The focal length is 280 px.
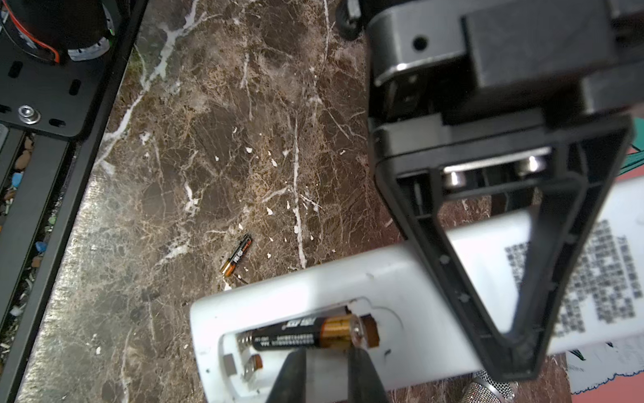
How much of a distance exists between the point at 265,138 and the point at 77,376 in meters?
0.259

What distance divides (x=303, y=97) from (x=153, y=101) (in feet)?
0.556

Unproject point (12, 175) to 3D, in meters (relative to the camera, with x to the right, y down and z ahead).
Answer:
(-0.257, -0.021, 0.233)

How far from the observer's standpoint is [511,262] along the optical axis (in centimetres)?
9.5

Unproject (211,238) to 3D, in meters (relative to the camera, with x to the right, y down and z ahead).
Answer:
(-0.111, 0.035, 0.280)

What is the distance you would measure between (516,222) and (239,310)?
0.107m

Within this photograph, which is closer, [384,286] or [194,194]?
[384,286]

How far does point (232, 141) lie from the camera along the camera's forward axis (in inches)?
12.28

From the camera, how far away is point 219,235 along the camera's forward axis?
0.284 metres

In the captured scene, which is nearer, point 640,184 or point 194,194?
point 640,184

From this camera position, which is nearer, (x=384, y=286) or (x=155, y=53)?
(x=384, y=286)

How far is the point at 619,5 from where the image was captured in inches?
2.14

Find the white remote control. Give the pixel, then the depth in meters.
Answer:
(361, 285), 0.102 meters

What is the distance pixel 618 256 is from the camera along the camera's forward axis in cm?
9.1

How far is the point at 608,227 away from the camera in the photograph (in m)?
0.092

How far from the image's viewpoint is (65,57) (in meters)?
0.254

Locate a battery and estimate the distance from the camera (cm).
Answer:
(301, 332), 10.1 cm

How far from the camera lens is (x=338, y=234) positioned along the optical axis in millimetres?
340

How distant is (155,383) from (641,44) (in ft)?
1.076
